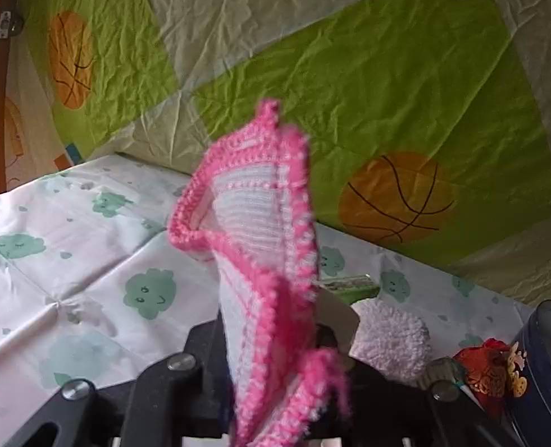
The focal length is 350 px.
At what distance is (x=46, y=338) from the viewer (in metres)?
0.202

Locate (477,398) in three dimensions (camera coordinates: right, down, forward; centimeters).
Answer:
(17.4, 15.1, 22.9)

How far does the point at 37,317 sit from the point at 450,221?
0.475 metres

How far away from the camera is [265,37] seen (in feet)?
1.236

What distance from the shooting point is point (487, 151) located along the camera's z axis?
1.180 ft

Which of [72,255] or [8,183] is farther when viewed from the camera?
[8,183]

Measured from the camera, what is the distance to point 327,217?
18.62 inches

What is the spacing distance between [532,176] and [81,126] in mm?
702

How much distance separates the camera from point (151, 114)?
46.3 centimetres

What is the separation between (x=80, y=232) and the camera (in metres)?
0.326

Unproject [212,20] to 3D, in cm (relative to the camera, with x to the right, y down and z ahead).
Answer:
(-7.9, -26.2, 38.2)

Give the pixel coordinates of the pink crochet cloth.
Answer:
(260, 276)

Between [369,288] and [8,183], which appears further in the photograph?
[8,183]

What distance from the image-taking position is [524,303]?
440mm

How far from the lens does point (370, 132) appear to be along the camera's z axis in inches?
15.49

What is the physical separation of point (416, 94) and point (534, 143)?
0.569ft

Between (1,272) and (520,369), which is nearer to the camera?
(1,272)

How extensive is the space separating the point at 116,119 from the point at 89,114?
6.3 cm
